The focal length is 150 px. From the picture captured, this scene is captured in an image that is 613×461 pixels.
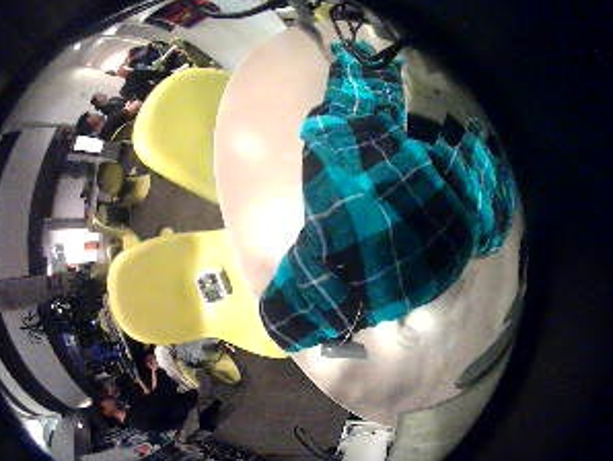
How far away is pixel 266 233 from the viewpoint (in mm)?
164

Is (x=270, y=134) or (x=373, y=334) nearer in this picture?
(x=373, y=334)

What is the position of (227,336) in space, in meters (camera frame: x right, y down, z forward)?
(-0.309, 0.450, 0.490)

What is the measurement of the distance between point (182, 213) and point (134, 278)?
1263 mm

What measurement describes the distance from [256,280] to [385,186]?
0.501 ft

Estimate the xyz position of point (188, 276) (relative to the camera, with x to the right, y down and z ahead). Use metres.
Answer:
(-0.509, 0.195, 0.517)

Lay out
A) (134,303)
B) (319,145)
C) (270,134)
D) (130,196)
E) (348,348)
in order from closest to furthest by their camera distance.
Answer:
1. (319,145)
2. (348,348)
3. (270,134)
4. (134,303)
5. (130,196)

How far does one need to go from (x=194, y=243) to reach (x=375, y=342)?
66.1 cm

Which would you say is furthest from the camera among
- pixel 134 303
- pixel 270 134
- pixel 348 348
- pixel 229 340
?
pixel 229 340

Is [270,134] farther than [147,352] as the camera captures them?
No

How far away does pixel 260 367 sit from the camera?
0.923m

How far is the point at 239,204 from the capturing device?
0.573 feet

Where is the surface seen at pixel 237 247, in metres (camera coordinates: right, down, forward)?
(-0.081, 0.020, 0.170)

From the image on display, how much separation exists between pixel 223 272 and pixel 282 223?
0.508m

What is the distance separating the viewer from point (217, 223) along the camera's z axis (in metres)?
1.165

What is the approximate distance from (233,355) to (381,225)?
1550 millimetres

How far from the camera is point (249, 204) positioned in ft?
0.563

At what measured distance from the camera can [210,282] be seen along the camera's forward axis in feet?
1.678

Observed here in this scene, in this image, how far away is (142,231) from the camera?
148.0 centimetres

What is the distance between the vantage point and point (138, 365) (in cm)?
43.6

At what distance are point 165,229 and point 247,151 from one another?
72.32 inches

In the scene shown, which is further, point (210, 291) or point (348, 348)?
point (210, 291)

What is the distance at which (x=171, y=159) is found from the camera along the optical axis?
0.799 ft
